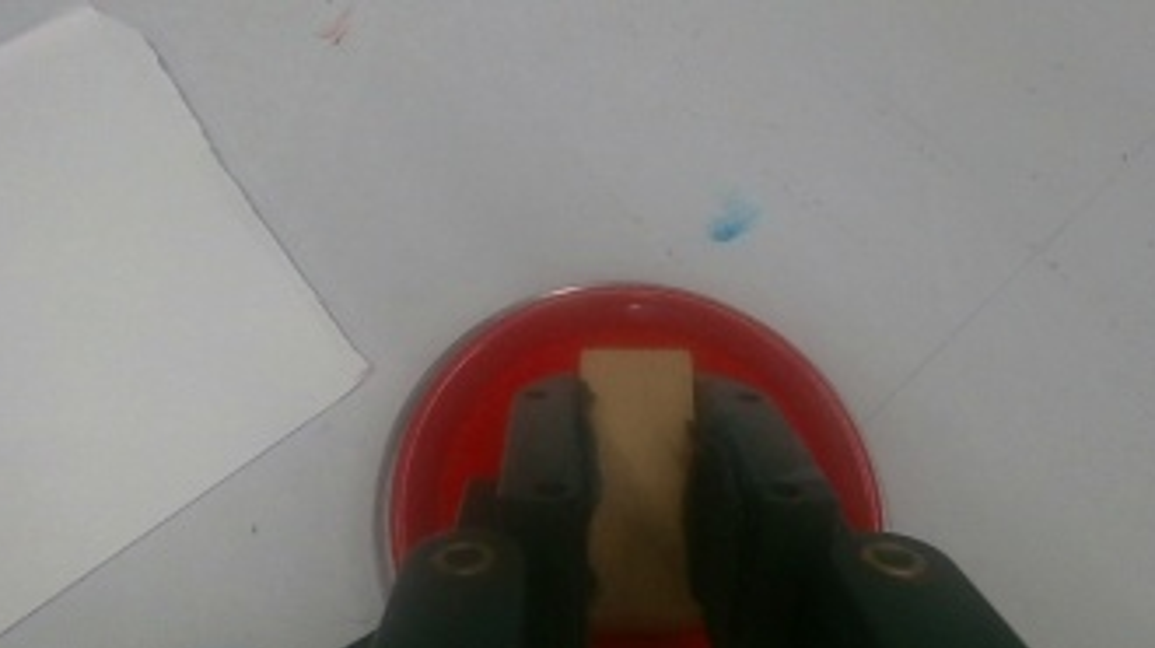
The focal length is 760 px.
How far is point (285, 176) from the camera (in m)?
0.150
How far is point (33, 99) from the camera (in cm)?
15.2
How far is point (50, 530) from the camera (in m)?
0.122
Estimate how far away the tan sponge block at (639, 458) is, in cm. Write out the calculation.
Physical size ≈ 3.9 cm
Edges: (636, 350), (644, 630)
Size in pixels = √((644 - 636)² + (630 - 350)²) = 280 px
Distance = focal length × physical size / size in pixels = 760 × 3.9 / 280 = 10.6 cm
